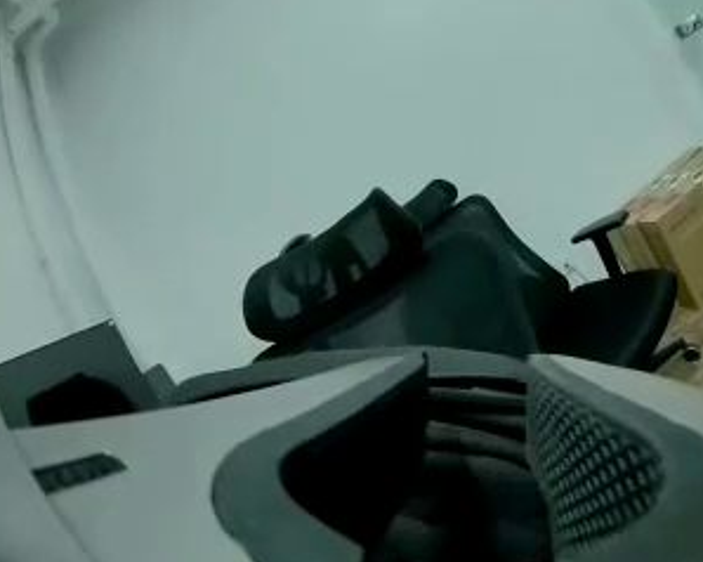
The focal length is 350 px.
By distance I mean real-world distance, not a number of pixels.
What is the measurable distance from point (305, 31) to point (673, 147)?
200.9 centimetres

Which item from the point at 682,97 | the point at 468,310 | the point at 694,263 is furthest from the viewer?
the point at 682,97

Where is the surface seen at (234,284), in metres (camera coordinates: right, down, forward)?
(-0.531, 0.027, 1.706)

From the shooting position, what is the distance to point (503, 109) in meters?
1.386

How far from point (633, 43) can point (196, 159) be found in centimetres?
229.7

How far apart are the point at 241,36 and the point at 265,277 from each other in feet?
4.676

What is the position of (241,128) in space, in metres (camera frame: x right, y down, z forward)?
(-0.534, -0.664, 1.582)

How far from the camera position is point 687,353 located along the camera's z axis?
96.3cm

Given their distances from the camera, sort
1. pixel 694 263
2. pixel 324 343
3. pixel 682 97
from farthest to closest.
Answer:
pixel 682 97 → pixel 694 263 → pixel 324 343

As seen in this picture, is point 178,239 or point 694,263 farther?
point 178,239

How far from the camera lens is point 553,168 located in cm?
140.5

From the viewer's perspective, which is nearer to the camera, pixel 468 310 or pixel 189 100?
pixel 468 310

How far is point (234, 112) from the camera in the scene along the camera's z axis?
1572 mm

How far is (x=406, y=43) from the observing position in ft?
4.578

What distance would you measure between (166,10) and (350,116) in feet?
3.933

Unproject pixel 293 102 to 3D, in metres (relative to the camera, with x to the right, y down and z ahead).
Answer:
(-0.299, -0.784, 1.529)

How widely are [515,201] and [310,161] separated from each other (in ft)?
3.138

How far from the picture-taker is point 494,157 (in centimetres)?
144.3

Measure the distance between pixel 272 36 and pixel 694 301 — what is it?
2.281 meters

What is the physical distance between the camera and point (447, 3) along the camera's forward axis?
131.6cm

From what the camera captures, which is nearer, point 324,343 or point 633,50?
point 324,343

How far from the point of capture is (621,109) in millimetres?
1266

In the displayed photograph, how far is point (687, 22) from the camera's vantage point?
985 millimetres
